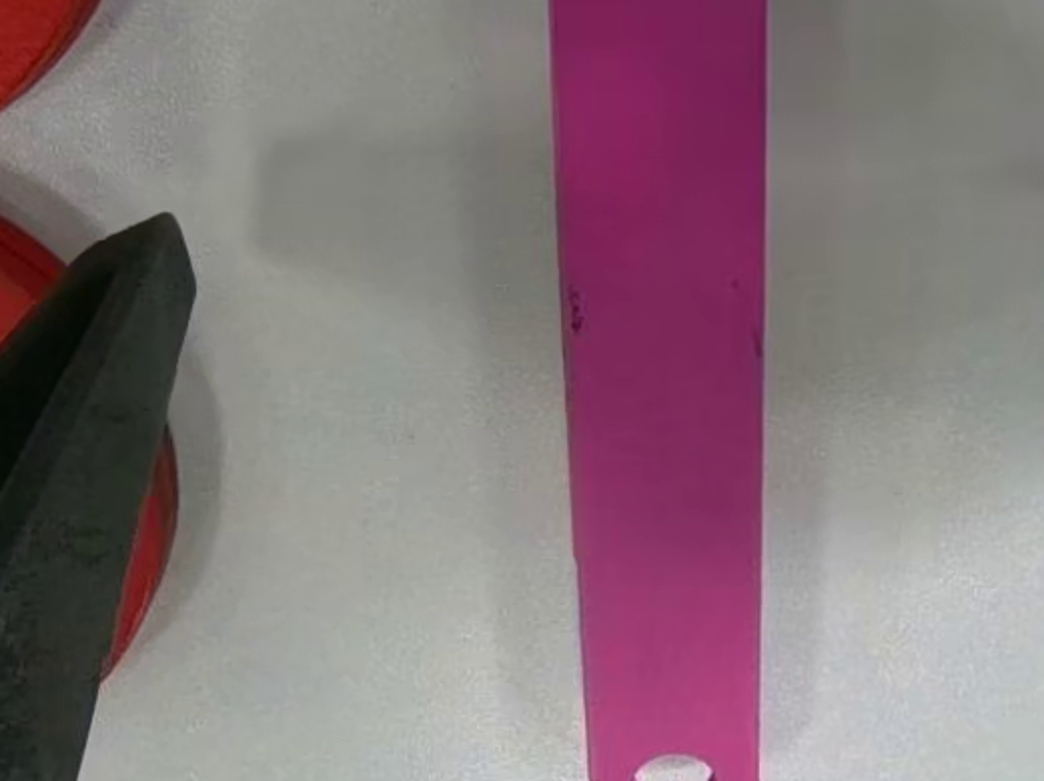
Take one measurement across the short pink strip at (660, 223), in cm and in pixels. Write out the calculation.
Real span ≈ 2.0 cm
Endpoints: (558, 224), (766, 222)
Apparent span = √((766 - 558)² + (224 - 222)²) = 208 px
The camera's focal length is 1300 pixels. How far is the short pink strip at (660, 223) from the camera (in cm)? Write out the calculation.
Distance = focal length × real span / apparent span = 1300 × 2.0 / 208 = 12.5 cm
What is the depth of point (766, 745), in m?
0.161
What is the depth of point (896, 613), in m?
0.154
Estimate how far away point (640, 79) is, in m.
0.122
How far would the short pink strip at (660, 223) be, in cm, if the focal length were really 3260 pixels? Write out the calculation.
Distance = focal length × real span / apparent span = 3260 × 2.0 / 208 = 31.3 cm
